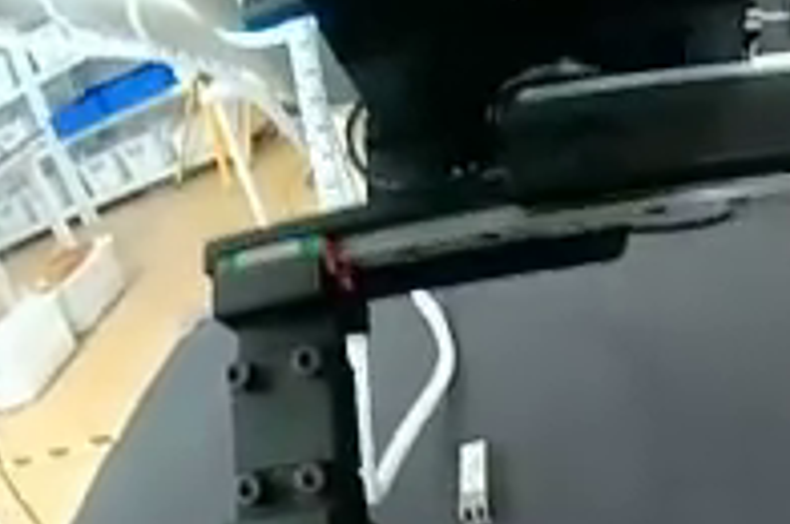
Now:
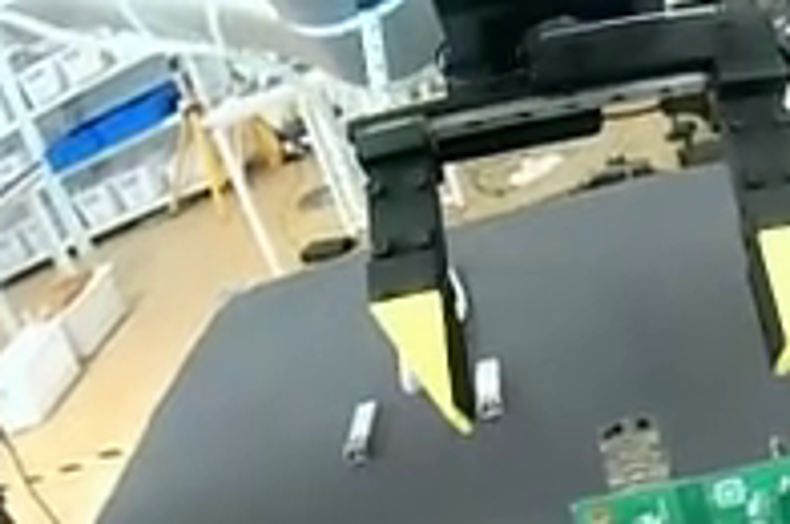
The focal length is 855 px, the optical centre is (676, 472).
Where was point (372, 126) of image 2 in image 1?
[253, 250]
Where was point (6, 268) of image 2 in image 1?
[5, 236]
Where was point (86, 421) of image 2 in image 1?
[79, 401]
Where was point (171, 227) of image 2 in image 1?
[176, 199]
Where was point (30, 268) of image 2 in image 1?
[29, 237]
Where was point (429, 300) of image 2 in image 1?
out of view
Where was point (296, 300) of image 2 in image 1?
hidden
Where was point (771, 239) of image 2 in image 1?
out of view
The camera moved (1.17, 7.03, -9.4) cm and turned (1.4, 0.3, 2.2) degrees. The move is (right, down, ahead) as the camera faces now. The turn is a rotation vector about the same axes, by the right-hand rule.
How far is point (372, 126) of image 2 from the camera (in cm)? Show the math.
Match in image 1: (253, 250)
Lens distortion: too large to triangulate
Depth ≈ 23.4 cm
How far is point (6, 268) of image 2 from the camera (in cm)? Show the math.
Match in image 1: (5, 236)
Lens distortion: too large to triangulate
Depth ≈ 365.6 cm
